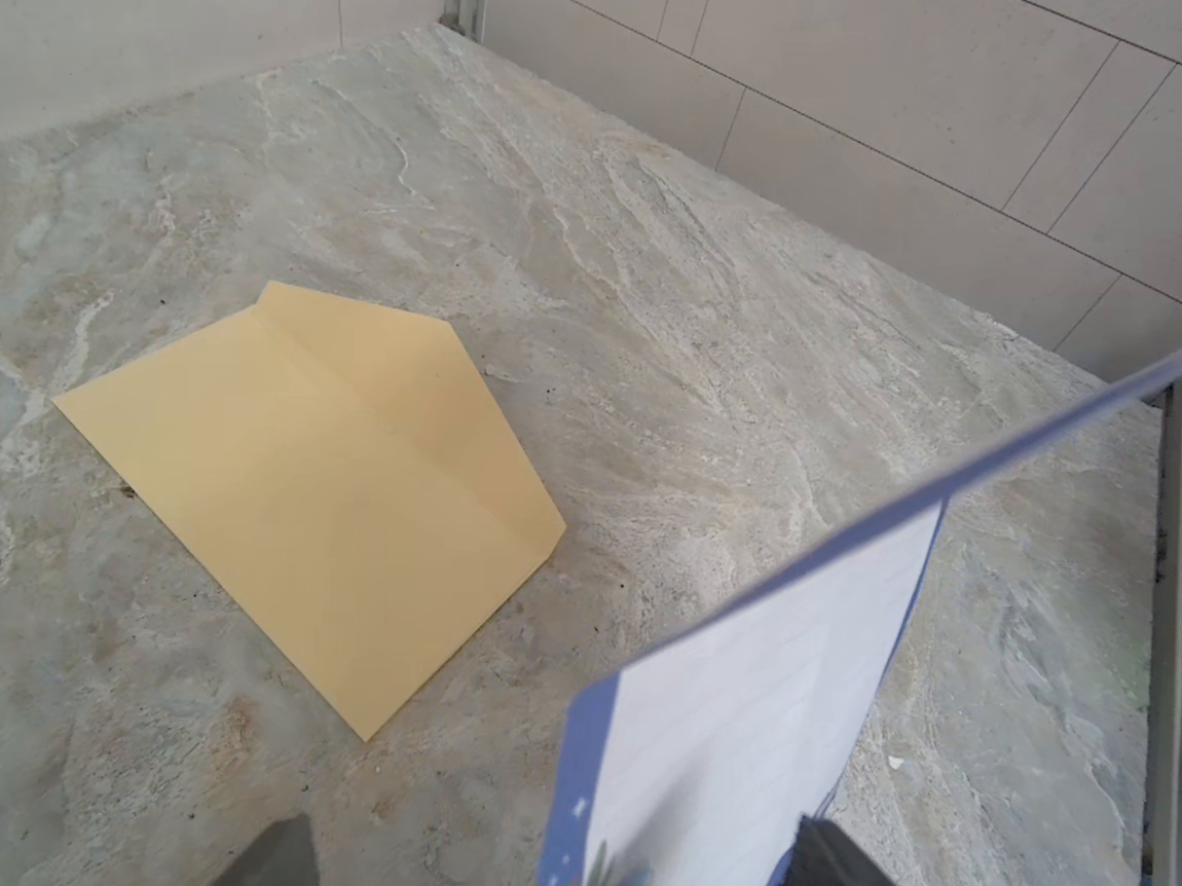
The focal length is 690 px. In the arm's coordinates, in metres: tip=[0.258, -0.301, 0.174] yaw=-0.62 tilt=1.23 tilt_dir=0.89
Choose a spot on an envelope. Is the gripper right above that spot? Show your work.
Envelope: pixel (324, 496)
Spot straight below the gripper: (544, 856)
Offset right in the image: about -0.077 m
Offset up in the image: about 0.185 m
Image right, in the arm's axes = (cos(yaw), sin(yaw)) = (cos(-0.62), sin(-0.62)) = (0.814, -0.581)
Image up, in the arm's axes = (-sin(yaw), cos(yaw)) = (0.581, 0.814)
Move = offset right * image right + offset up * image up = -0.077 * (0.814, -0.581) + 0.185 * (0.581, 0.814) = (0.045, 0.195) m
Goal = tip + move = (0.258, -0.301) + (0.045, 0.195) = (0.303, -0.106) m
Distance to move = sqrt(0.045^2 + 0.195^2) = 0.200 m
Lined up (within 0.02 m)? 0.200 >= 0.02, so no
